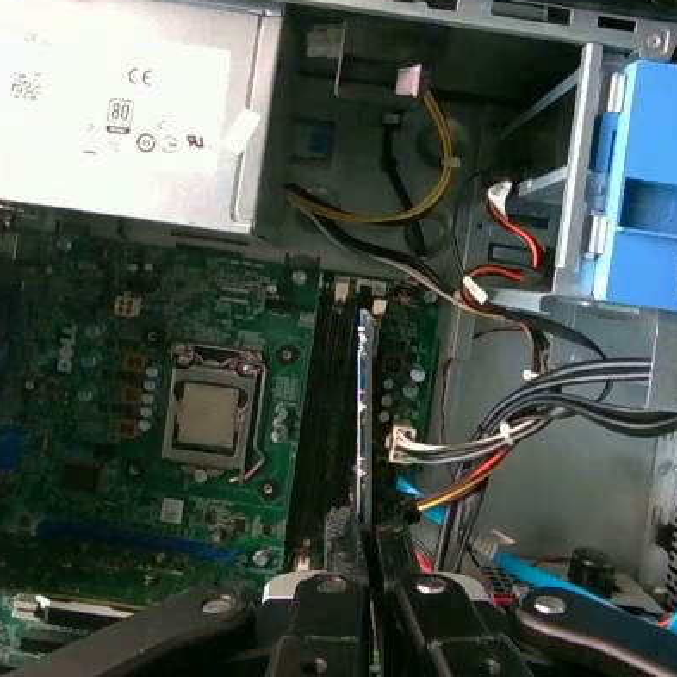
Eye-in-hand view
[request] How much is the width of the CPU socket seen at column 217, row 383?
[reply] Looks like 0.050 metres.
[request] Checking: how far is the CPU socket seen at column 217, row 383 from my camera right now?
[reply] Its depth is about 0.372 metres.
